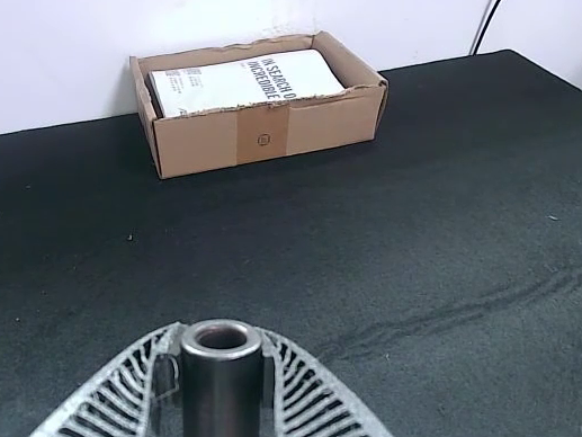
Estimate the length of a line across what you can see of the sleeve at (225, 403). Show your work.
Physical size ≈ 1.8 cm
Edges: (182, 403), (260, 403)
Apparent size = 260 - 182 = 78 px
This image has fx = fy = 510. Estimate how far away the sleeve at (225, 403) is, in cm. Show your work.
Depth = focal length · physical size / apparent size = 510 · 1.8 / 78 = 11.8 cm
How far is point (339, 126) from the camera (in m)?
0.403
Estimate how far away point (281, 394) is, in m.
0.105
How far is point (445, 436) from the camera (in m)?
0.245
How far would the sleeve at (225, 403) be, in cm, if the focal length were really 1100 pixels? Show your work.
Depth = focal length · physical size / apparent size = 1100 · 1.8 / 78 = 25.4 cm
